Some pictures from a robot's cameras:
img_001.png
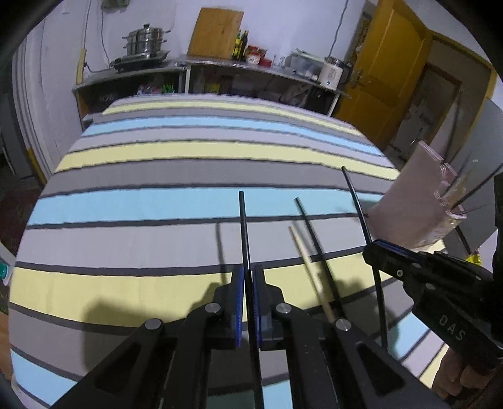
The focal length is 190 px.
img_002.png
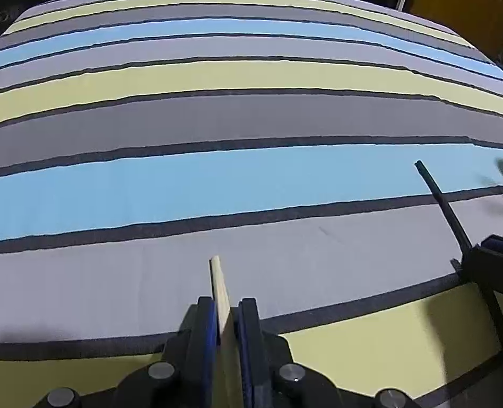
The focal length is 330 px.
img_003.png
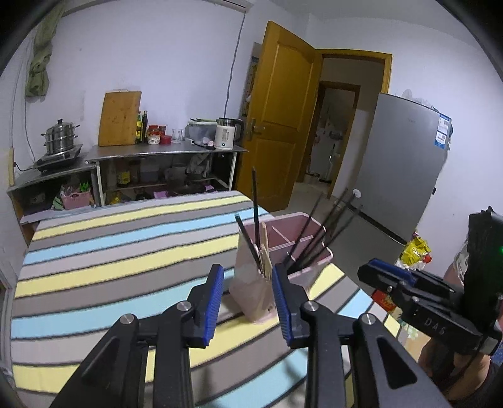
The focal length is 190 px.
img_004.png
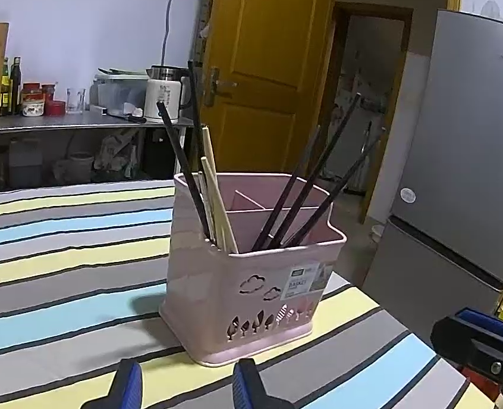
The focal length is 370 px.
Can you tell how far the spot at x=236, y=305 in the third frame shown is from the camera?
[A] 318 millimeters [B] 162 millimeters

[A] 318 millimeters

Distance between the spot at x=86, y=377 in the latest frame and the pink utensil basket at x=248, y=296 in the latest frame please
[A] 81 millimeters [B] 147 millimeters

[B] 147 millimeters

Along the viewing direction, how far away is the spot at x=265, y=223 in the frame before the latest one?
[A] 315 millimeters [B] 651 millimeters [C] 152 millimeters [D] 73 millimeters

[A] 315 millimeters

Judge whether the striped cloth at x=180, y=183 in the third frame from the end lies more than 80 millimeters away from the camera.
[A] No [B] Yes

[B] Yes

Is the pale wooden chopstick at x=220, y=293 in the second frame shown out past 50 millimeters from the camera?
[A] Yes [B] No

[A] Yes

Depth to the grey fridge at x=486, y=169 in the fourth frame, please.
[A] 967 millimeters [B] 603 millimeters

[A] 967 millimeters

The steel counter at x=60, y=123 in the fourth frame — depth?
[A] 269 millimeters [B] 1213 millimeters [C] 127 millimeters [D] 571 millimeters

[B] 1213 millimeters

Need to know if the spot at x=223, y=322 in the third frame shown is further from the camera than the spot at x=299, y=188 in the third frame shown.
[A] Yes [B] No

[B] No

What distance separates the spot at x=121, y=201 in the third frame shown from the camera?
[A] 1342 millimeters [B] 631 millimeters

[A] 1342 millimeters

